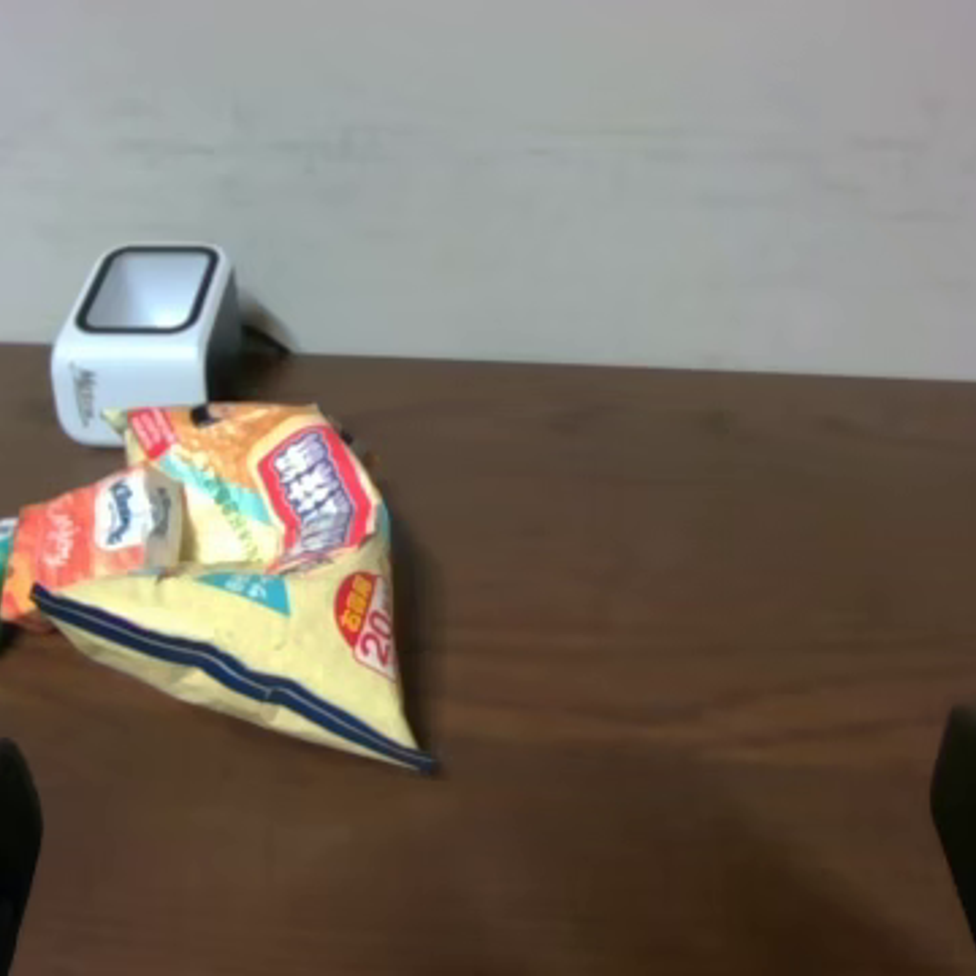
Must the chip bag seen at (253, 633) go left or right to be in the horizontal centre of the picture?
right
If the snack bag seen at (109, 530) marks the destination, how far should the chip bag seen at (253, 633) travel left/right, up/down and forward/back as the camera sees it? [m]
left by 0.074 meters / up by 0.029 meters / forward by 0.070 meters
